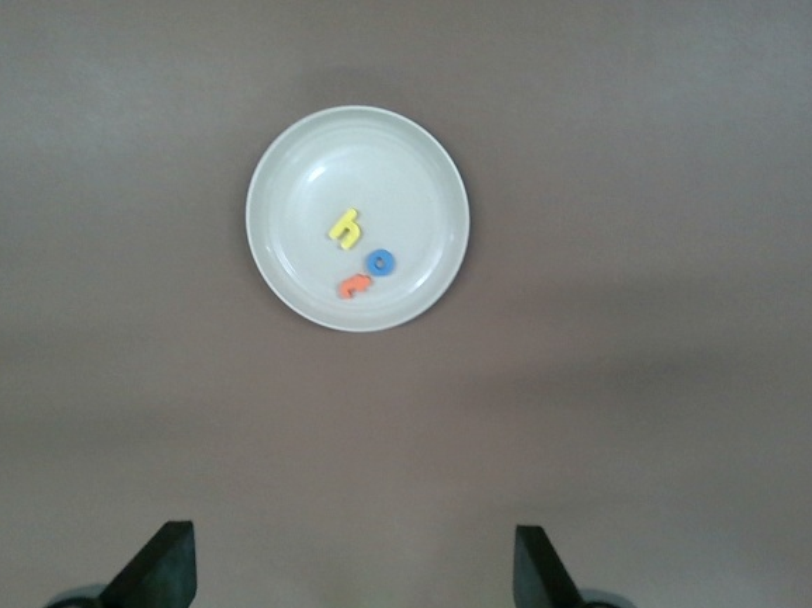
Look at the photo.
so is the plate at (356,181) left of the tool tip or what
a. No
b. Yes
b.
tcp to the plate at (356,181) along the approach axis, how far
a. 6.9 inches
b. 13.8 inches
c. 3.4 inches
b.
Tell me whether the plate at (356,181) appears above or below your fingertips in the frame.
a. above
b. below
a.
